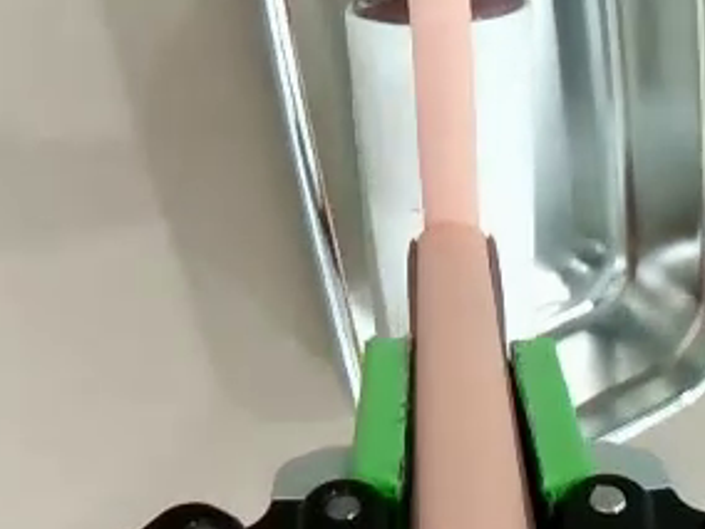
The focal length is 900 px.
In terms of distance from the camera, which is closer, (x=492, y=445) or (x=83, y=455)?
(x=492, y=445)

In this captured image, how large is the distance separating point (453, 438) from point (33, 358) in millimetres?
159

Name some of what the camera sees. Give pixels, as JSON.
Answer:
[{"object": "white roller", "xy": [383, 140]}]

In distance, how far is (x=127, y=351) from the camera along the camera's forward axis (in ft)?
0.832

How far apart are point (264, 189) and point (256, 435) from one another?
0.082m

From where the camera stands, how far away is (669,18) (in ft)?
0.787

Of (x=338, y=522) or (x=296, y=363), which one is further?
(x=296, y=363)

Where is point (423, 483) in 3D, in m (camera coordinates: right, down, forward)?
(0.009, 0.029, 0.119)

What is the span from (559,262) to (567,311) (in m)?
0.018

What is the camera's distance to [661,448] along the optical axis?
1.185ft

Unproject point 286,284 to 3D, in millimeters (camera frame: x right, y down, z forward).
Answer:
(-19, 6, 264)

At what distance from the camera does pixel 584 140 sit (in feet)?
0.919

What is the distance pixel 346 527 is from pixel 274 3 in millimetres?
105

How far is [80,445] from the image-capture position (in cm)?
26.0

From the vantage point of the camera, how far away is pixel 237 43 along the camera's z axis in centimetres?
22.9

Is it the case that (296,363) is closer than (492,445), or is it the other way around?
(492,445)

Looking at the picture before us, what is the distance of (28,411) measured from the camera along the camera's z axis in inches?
9.82

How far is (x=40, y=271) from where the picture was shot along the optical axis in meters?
0.235
